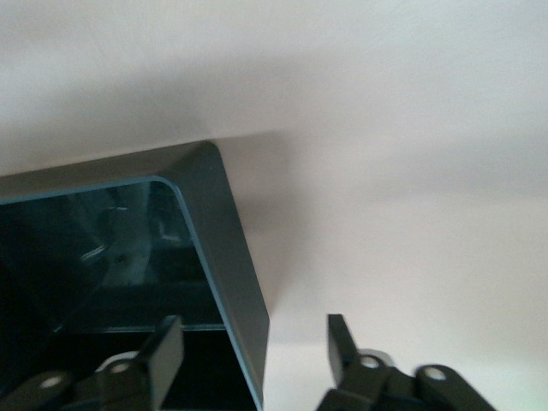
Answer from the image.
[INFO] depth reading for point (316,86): 25.7 cm
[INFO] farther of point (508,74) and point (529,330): point (529,330)
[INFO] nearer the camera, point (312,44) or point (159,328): point (159,328)
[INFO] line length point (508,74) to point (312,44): 14.0 cm
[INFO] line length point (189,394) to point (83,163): 24.3 cm
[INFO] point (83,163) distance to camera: 31.0 cm
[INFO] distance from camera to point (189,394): 31.8 cm
